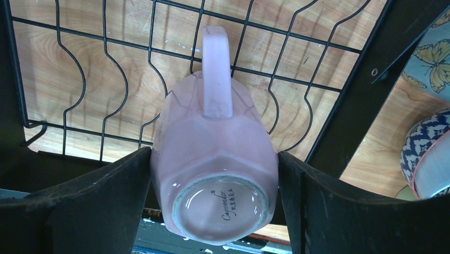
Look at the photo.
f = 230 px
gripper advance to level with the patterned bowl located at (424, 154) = 31 millimetres.
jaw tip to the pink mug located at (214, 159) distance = 49 millimetres.
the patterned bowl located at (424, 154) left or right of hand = Right.
